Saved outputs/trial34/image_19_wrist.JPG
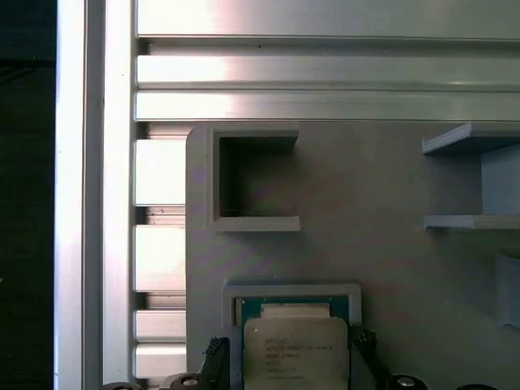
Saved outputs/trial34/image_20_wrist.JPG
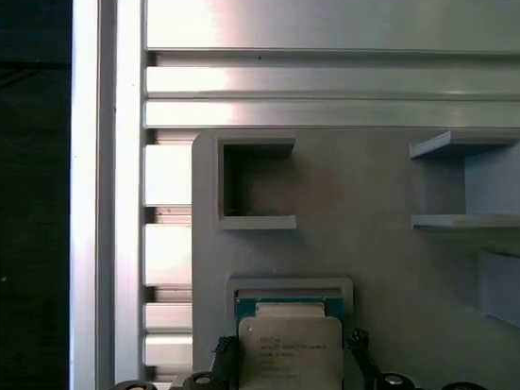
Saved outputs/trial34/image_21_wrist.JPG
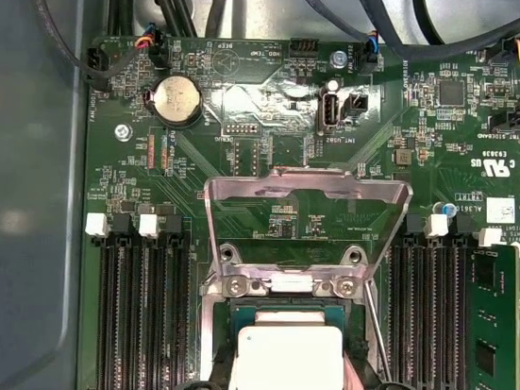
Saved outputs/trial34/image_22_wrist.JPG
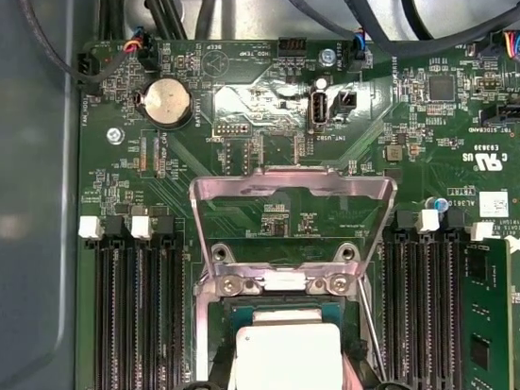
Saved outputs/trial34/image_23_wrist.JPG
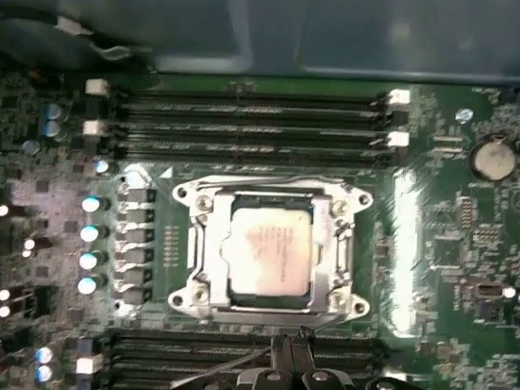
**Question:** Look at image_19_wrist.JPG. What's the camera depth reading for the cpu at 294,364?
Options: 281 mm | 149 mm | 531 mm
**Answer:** 149 mm

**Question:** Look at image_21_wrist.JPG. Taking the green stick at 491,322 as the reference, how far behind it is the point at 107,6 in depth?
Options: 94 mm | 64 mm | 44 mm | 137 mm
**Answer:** 44 mm

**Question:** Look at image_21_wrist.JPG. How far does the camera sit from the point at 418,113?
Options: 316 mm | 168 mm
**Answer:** 168 mm

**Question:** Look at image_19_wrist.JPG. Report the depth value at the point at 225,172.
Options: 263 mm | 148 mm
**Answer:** 148 mm

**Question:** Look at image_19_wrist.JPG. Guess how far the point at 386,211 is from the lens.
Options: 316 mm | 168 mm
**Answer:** 168 mm

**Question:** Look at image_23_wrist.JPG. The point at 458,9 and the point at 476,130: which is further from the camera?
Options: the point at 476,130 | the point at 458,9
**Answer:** the point at 476,130

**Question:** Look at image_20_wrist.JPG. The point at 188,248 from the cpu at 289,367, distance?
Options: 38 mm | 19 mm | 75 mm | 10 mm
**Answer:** 75 mm

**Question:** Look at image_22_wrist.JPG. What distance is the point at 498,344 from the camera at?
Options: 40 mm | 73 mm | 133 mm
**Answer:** 133 mm

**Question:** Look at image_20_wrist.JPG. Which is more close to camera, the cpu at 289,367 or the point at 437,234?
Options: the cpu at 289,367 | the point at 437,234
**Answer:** the cpu at 289,367

